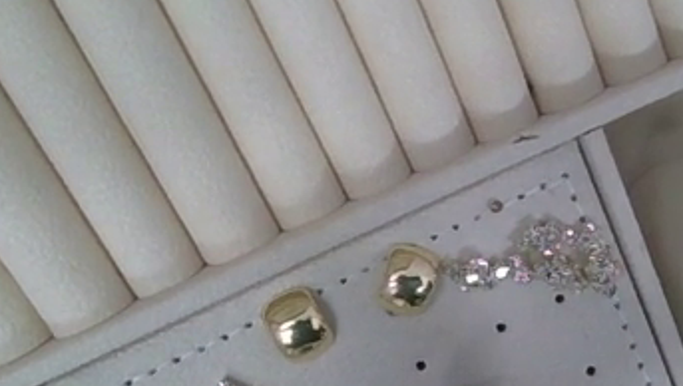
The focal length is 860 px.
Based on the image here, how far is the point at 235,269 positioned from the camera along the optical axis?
0.490 feet

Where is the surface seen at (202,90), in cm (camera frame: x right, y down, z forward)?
(-2.2, -1.7, 15.4)

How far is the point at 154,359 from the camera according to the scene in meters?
0.153

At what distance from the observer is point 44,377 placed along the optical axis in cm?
15.0

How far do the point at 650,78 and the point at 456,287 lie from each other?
5.1 cm

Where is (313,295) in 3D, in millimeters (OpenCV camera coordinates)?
(-4, 18, 153)

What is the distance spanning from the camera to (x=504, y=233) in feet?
0.502

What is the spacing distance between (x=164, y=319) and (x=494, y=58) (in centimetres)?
7.2

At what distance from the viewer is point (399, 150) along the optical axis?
0.515ft

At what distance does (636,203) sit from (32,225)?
11.1cm

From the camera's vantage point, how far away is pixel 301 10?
0.151 meters

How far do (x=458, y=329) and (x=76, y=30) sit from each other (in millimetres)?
80

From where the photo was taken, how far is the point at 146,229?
0.155 metres

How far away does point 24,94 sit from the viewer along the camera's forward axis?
0.152 meters

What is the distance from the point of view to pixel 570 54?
154 millimetres

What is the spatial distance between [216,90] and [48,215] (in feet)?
0.112

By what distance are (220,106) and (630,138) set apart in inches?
3.42

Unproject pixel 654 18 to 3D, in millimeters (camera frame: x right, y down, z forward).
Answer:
(58, -33, 155)
